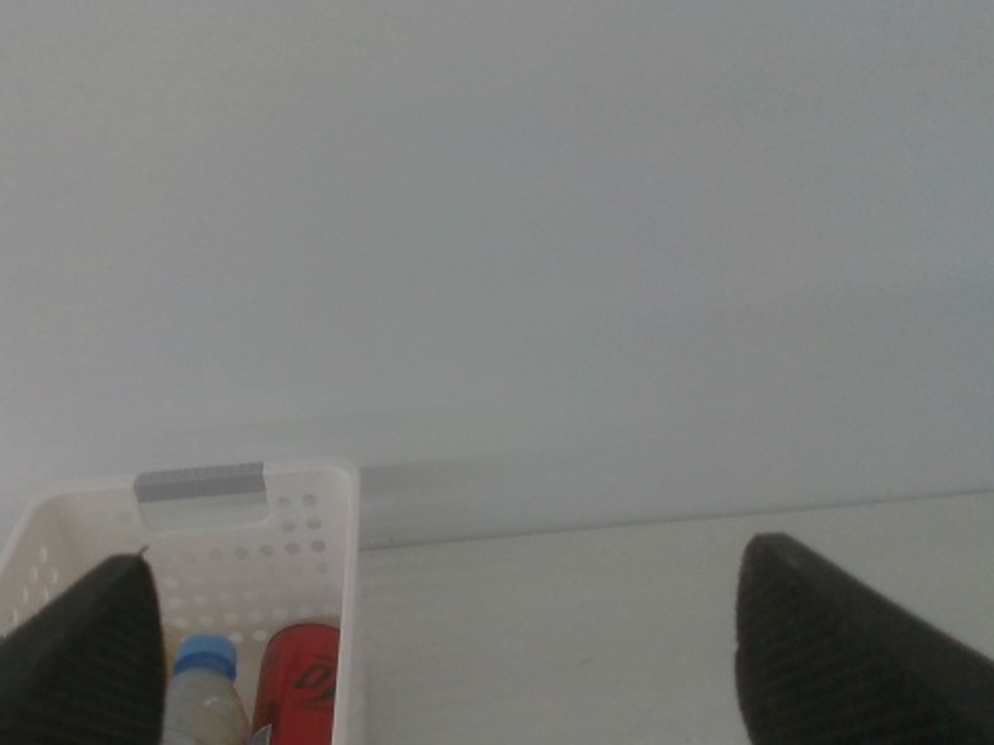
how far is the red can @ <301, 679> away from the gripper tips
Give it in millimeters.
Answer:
405 millimeters
